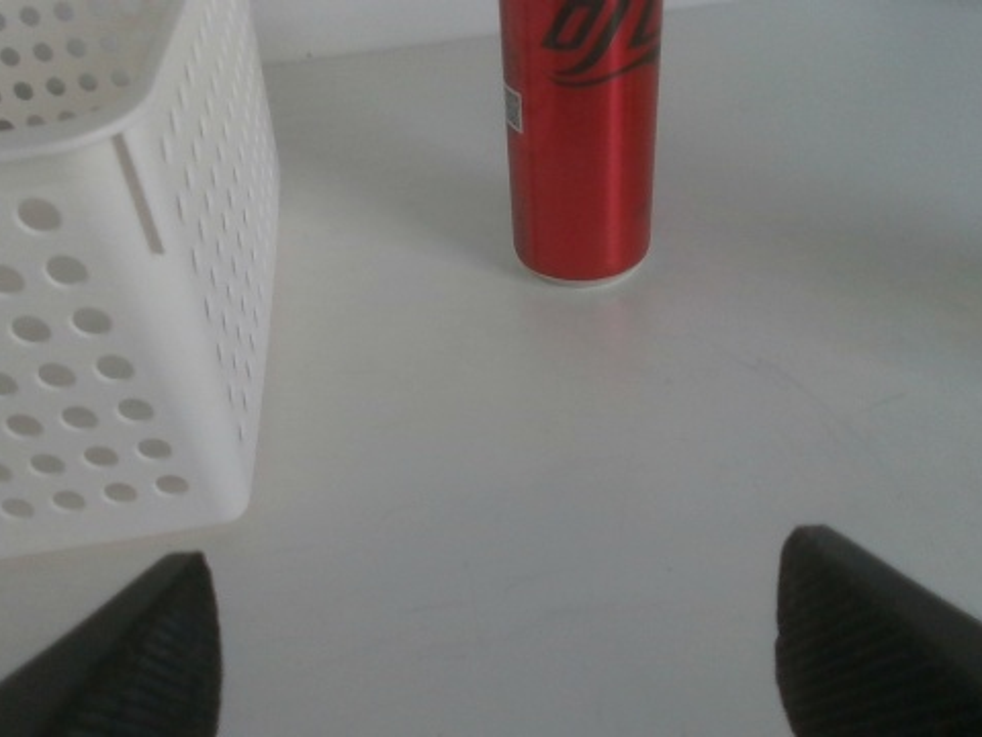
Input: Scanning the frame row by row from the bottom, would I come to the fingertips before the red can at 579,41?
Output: yes
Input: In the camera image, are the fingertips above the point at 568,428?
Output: no
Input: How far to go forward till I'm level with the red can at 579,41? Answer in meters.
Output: 0.211 m
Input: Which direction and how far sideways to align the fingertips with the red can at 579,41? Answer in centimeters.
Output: right: 2.9 cm
